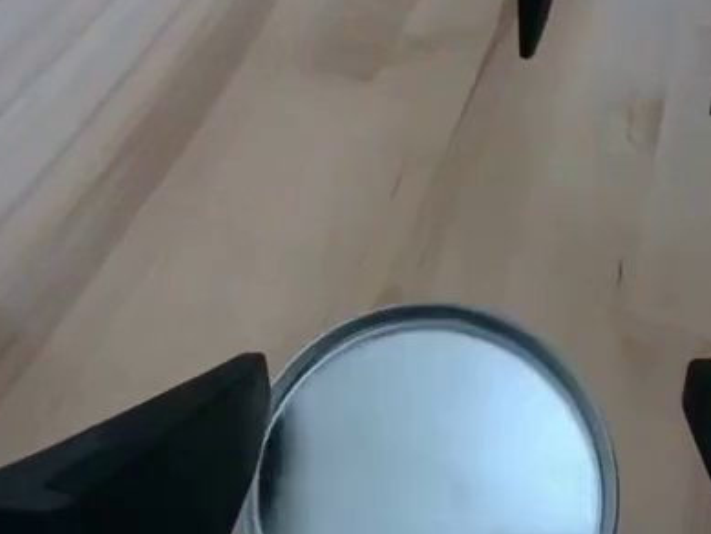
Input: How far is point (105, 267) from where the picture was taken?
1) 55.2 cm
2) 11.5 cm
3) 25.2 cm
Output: 3
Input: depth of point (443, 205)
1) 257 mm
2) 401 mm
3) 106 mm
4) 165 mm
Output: 1
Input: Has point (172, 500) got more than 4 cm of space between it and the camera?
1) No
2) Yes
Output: 2
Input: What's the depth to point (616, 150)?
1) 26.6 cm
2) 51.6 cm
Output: 1
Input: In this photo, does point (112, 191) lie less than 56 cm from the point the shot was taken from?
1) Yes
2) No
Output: 1
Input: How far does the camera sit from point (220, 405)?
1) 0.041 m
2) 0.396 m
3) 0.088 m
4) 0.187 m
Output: 3
